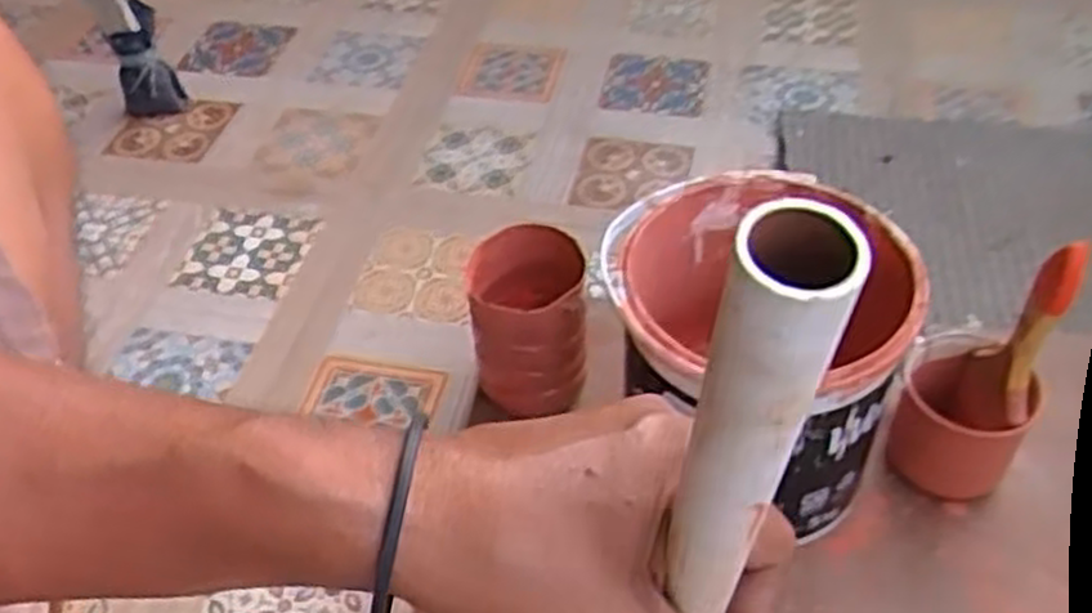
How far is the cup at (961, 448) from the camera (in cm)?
69.0
